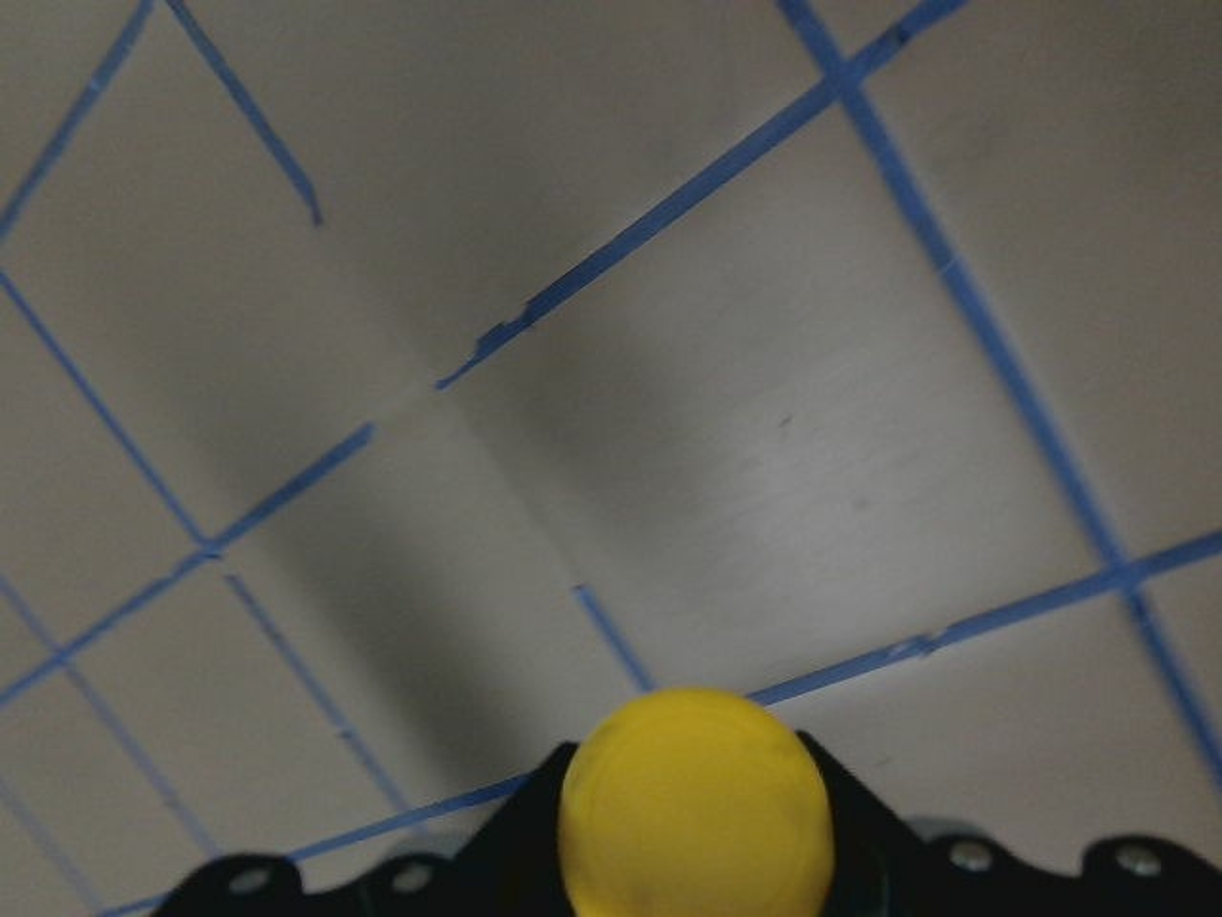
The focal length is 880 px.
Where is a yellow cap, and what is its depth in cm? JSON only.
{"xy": [694, 801], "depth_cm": 12.7}
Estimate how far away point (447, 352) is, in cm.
46.5
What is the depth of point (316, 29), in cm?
41.9
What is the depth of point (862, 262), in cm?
37.1
